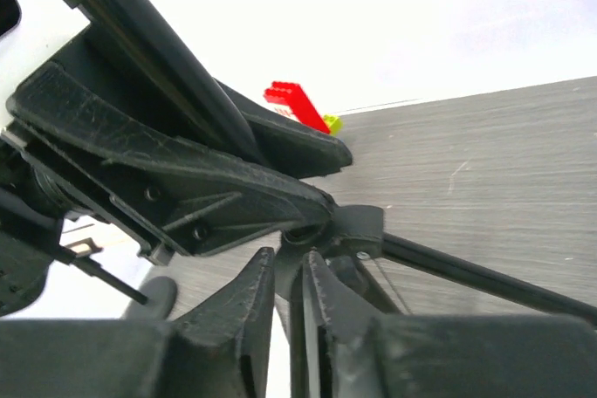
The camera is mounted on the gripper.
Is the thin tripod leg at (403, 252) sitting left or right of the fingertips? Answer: From what I can see, right.
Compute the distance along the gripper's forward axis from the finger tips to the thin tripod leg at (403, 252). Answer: Around 2.5 cm forward.
